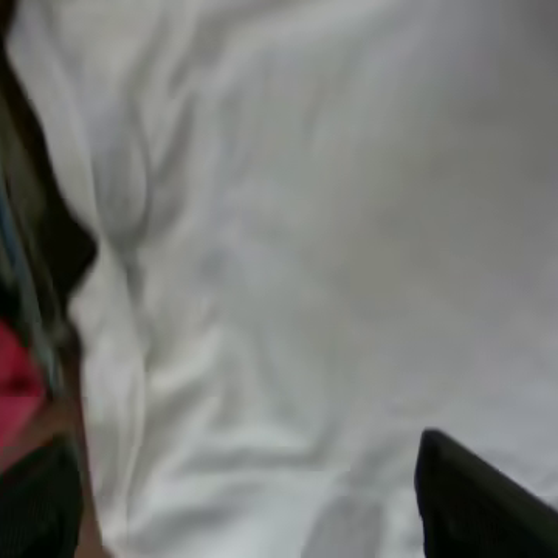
**Question:** From the jaws, how far left or right is the white cloth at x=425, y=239?
**Answer:** Right by 10.4 cm.

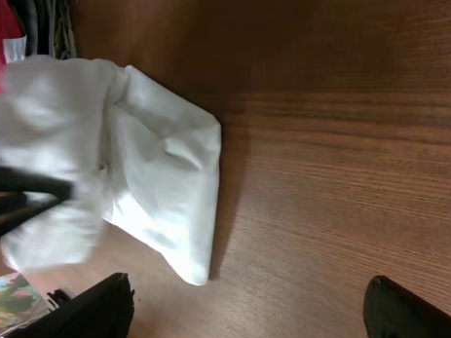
**Question:** From the jaws, how far left or right is the white cloth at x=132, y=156?
**Answer:** Left by 10.9 cm.

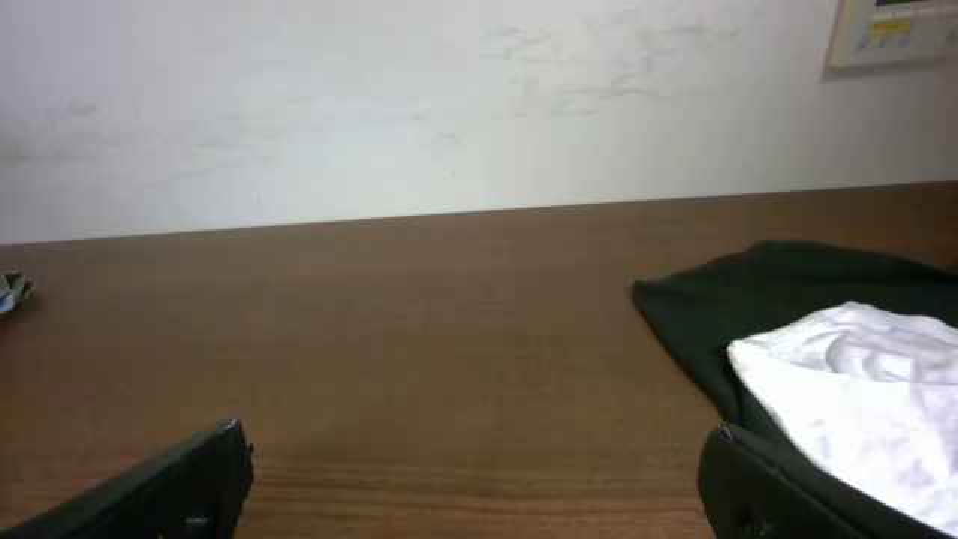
**Question:** From the jaws, how far left or right is the white cloth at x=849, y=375?
**Answer:** Right by 23.6 cm.

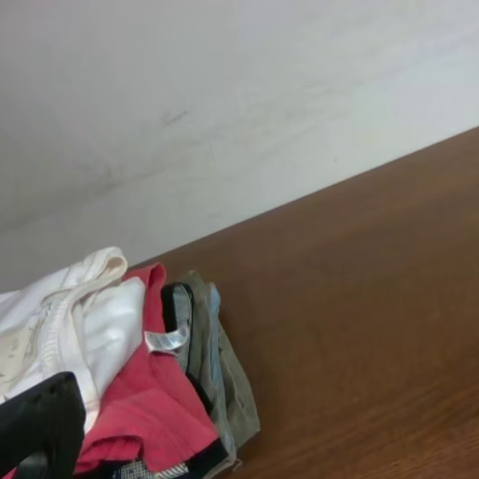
**Question:** From the jaws, how far left or right is the white cloth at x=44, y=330?
**Answer:** Left by 16.4 cm.

